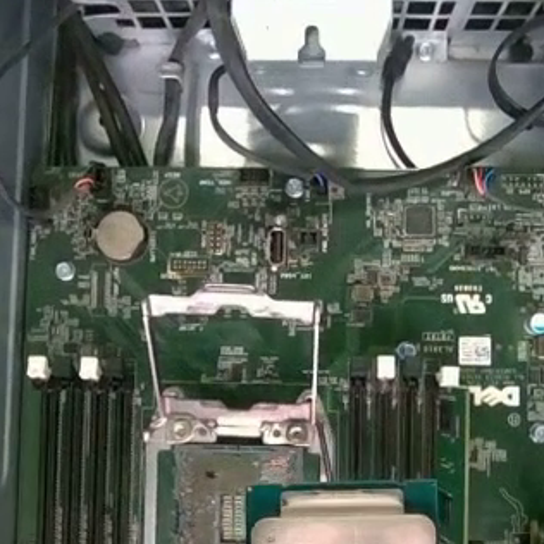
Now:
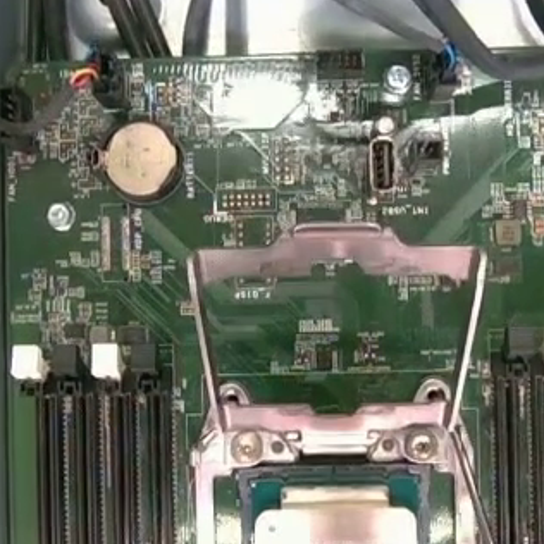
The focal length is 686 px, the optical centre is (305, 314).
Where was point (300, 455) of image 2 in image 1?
[216, 437]
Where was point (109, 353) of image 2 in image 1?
[92, 363]
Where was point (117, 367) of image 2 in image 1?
[97, 373]
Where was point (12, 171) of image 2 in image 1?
[34, 238]
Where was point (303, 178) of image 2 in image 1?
[228, 251]
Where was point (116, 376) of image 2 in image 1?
[95, 378]
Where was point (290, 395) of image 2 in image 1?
[211, 396]
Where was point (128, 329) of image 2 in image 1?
[106, 348]
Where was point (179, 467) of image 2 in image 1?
[136, 443]
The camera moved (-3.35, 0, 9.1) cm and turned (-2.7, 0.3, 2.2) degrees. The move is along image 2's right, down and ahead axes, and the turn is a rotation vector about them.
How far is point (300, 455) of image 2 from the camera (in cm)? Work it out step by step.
Same point in image 1: (216, 437)
Lens distortion: small
With the camera's turn undone = (216, 437) rotated by (2.7, -0.3, -2.2) degrees = (217, 407)
Disparity in x = 217 − 300 = -83 px
Pixels from centre = 217 − 305 = -88 px
Depth = (focal length × move right − pixels from centre × move ahead) ÷ disparity = (686 × (-3.35) − (-88) × 9.1) ÷ (-83) = (-2298.1 − (-800.8)) ÷ (-83) = -1497.3 ÷ (-83) = 18.0 cm
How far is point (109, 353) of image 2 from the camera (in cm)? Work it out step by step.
Same point in image 1: (92, 363)
Lens distortion: small
With the camera's turn undone = (92, 363) rotated by (2.7, -0.3, -2.2) degrees = (90, 339)
Disparity in x = 90 − 109 = -19 px
Pixels from centre = 90 − 305 = -215 px
Depth = (focal length × move right − pixels from centre × move ahead) ÷ disparity = (686 × (-3.35) − (-215) × 9.1) ÷ (-19) = (-2298.1 − (-1956.5)) ÷ (-19) = -341.6 ÷ (-19) = 18.0 cm
